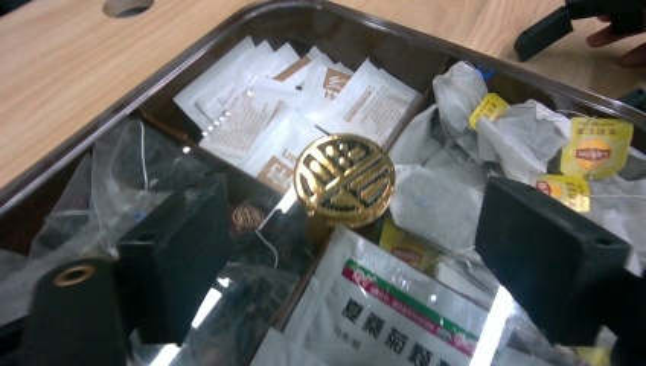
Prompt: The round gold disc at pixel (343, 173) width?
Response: Somewhere near 3.2 cm.

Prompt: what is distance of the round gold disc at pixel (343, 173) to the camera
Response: It's roughly 10.7 cm from the lens.

